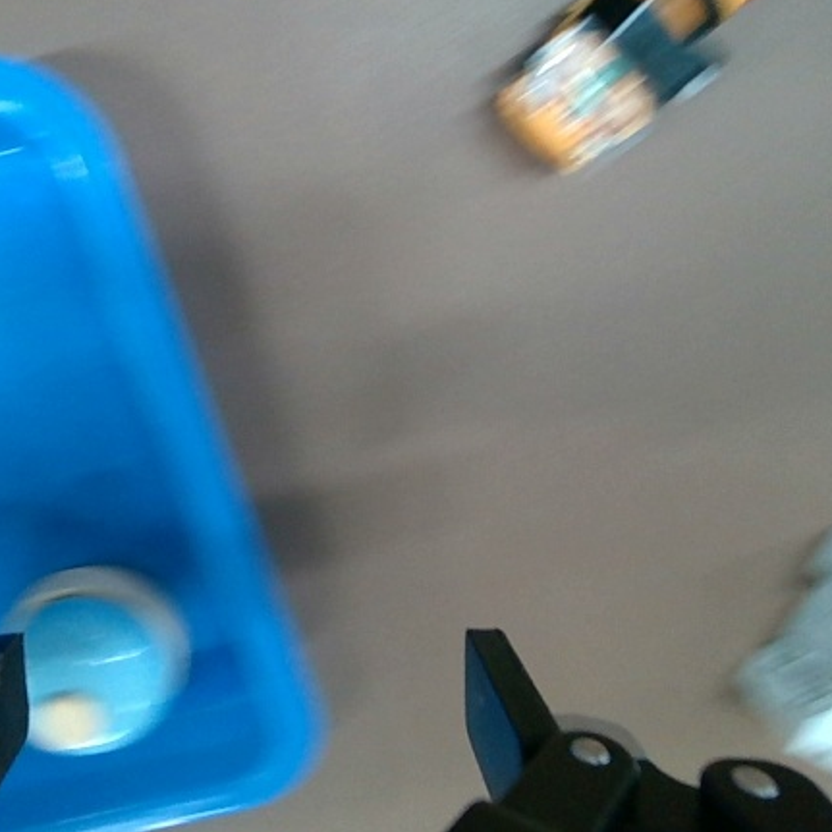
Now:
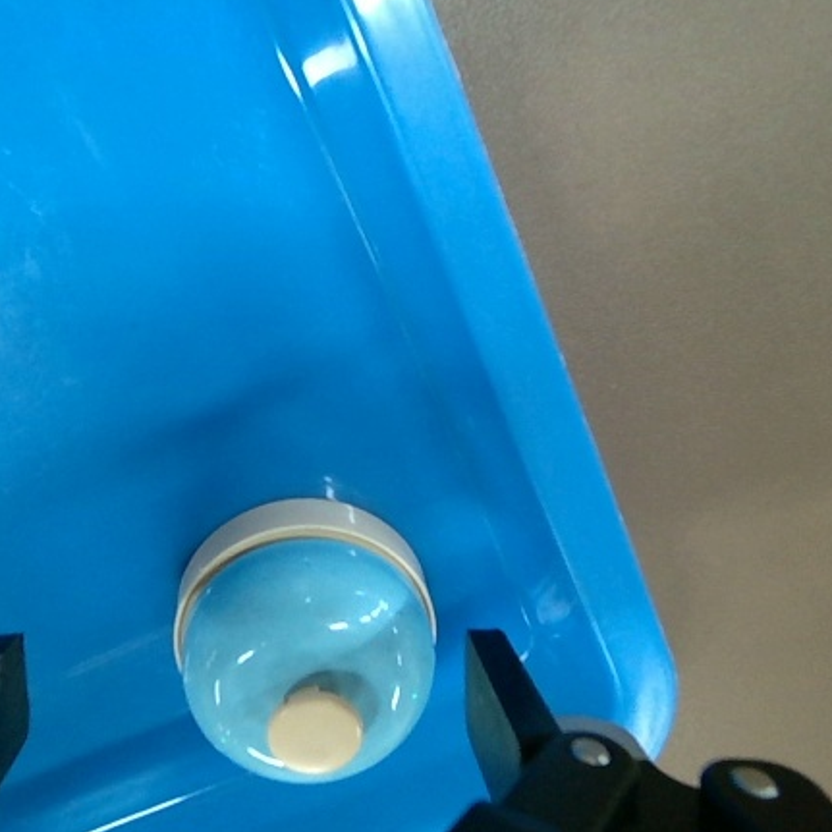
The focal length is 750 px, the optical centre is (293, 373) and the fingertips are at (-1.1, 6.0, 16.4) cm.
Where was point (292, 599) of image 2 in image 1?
[75, 637]
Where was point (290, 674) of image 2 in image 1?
[64, 684]
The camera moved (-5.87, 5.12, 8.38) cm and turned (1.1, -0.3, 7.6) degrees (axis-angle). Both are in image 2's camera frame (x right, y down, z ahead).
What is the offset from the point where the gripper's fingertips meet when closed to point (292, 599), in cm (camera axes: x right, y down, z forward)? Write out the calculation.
In image 1: (75, 637)
Lens distortion: small
With the camera's turn undone = (75, 637) rotated by (-1.1, 0.3, -7.6) degrees = (116, 679)
Parallax in x = 116 - 292 = -176 px
Pixels from centre = 116 - 293 = -177 px
Depth = (focal length * move right - pixels from centre * move ahead) / parallax = (750 * (-5.87) - (-177) * 8.38) / (-176) = (-4402.5 - (-1483.26)) / (-176) = -2919.24 / (-176) = 16.6 cm
Right of the camera = (x - centre x) * depth / focal length = (292 - 293) * 16.6 / 750 = 0.0 cm
Down from the camera = (y - centre y) * depth / focal length = (599 - 373) * 16.6 / 750 = 5.0 cm
From the fingertips = (right, down, depth) - fingertips = (0.0, 5.0, 16.6) - (-1.1, 6.0, 16.4) = (1.1, -1.0, 0.2) cm
Would the fingertips close on that exact spot? yes
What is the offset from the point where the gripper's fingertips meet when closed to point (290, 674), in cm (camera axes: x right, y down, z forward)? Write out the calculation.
In image 1: (64, 684)
Lens distortion: small
With the camera's turn undone = (64, 684) rotated by (-1.1, 0.3, -7.6) degrees = (111, 728)
Parallax in x = 111 - 290 = -179 px
Pixels from centre = 111 - 293 = -182 px
Depth = (focal length * move right - pixels from centre * move ahead) / parallax = (750 * (-5.87) - (-182) * 8.38) / (-179) = (-4402.5 - (-1525.16)) / (-179) = -2877.34 / (-179) = 16.1 cm
Right of the camera = (x - centre x) * depth / focal length = (290 - 293) * 16.1 / 750 = -0.1 cm
Down from the camera = (y - centre y) * depth / focal length = (674 - 373) * 16.1 / 750 = 6.5 cm
From the fingertips = (right, down, depth) - fingertips = (-0.1, 6.5, 16.1) - (-1.1, 6.0, 16.4) = (1.0, 0.5, -0.3) cm
Would the fingertips close on that exact spot? yes
